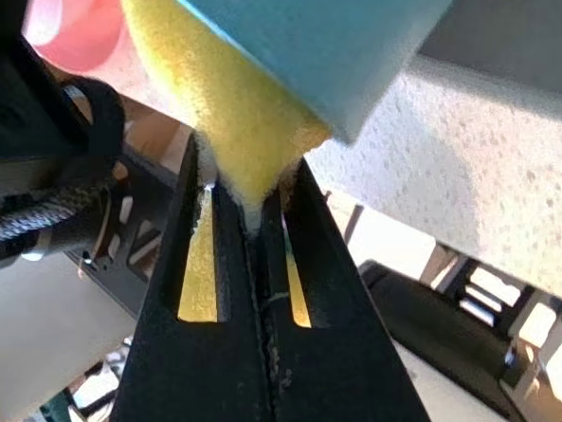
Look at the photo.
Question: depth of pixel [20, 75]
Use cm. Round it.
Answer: 17 cm

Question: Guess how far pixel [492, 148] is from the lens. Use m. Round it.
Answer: 0.34 m

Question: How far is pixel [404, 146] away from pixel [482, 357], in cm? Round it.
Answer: 27 cm

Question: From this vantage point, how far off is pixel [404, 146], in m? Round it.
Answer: 0.37 m

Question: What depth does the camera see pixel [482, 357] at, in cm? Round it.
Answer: 56 cm

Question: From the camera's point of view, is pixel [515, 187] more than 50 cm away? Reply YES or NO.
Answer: NO

